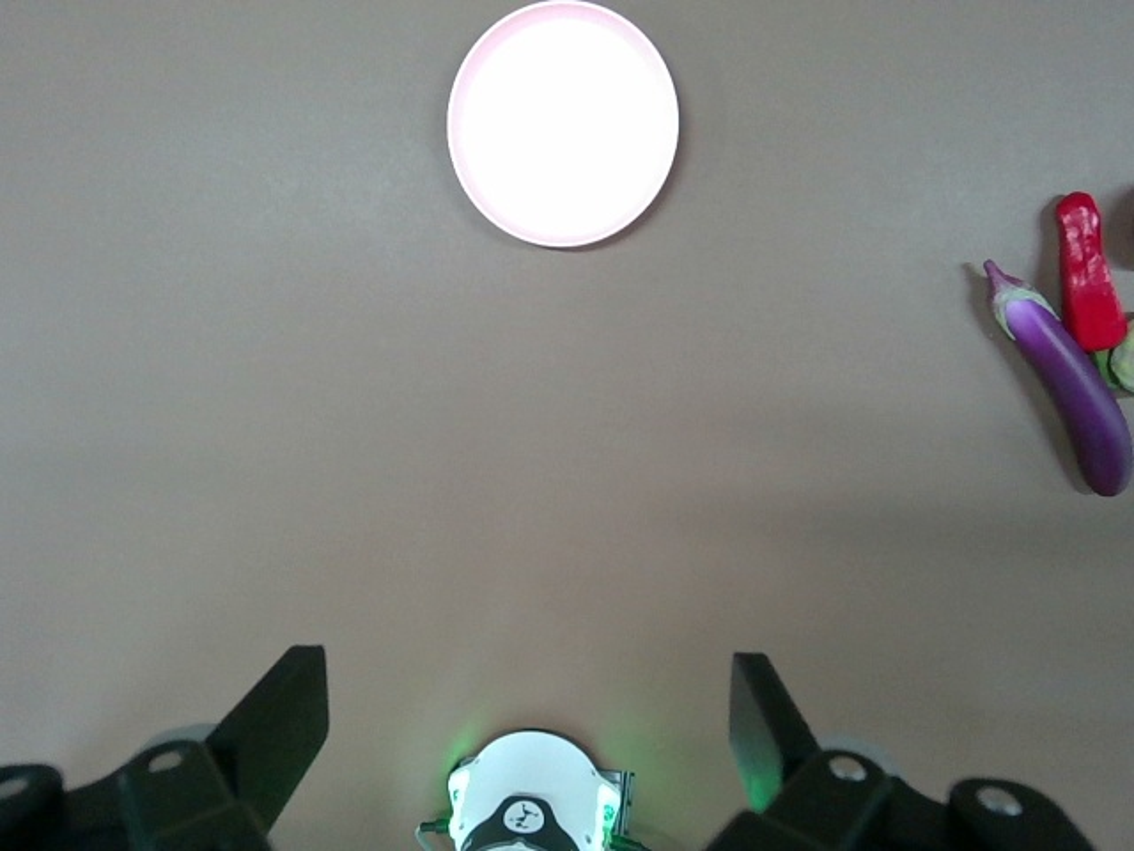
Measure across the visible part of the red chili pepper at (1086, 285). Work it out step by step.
True size ~ 13.4 cm
Edge pixels: (1064, 199), (1102, 348)
Apparent size = sqrt((1102 - 1064)**2 + (348 - 199)**2) = 154 px
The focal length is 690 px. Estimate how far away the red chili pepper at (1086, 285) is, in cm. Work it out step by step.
Depth = focal length * true size / apparent size = 690 * 13.4 / 154 = 60.0 cm
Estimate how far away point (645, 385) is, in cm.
65.1
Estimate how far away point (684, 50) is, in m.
0.585
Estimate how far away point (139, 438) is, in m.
0.697
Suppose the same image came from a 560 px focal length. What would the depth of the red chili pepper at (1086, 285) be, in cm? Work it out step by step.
Depth = focal length * true size / apparent size = 560 * 13.4 / 154 = 48.7 cm
